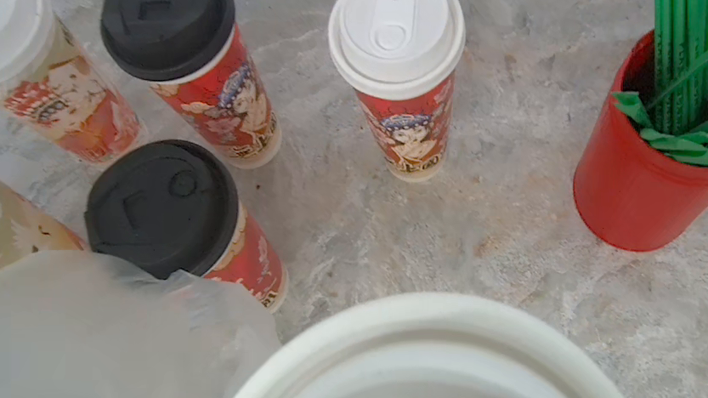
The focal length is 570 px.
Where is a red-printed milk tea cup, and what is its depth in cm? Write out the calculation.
Pixel: (397, 32)
Edges: (357, 94), (465, 35)
Apparent size = sqrt((465 - 357)**2 + (94 - 35)**2) = 123 px
Physical size ~ 7.9 cm
Depth = focal length * physical size / apparent size = 570 * 7.9 / 123 = 36.6 cm
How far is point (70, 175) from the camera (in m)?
0.548
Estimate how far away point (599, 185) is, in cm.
44.8
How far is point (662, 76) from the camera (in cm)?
39.5
